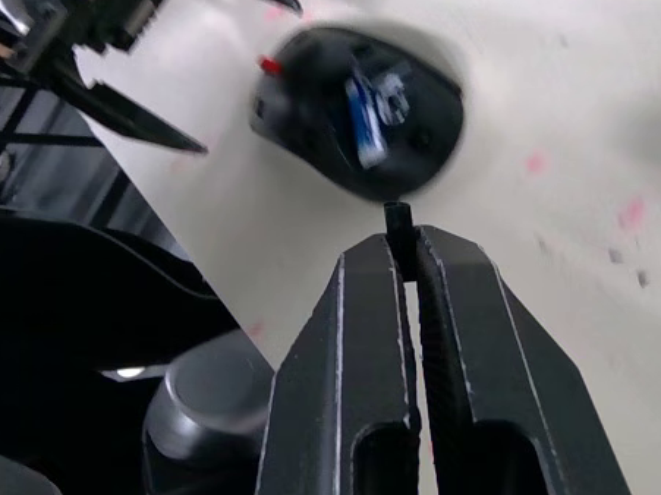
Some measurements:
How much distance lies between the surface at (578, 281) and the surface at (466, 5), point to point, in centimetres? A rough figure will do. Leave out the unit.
12
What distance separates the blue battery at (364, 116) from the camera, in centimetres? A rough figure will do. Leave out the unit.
21
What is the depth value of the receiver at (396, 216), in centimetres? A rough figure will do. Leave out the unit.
10
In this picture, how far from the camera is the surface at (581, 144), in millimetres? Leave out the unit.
184
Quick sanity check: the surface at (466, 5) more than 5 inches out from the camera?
yes
